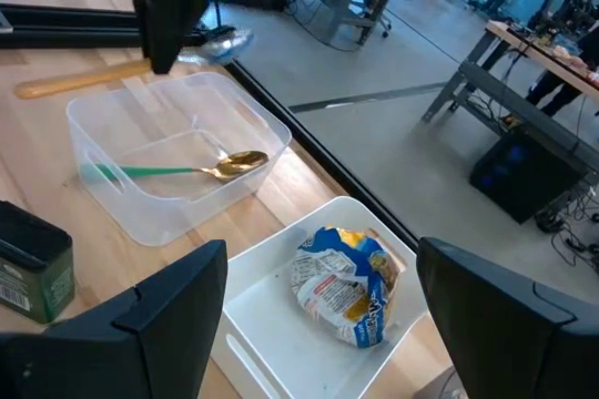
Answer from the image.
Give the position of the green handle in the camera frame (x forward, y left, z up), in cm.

(43.0, 13.6, 3.6)

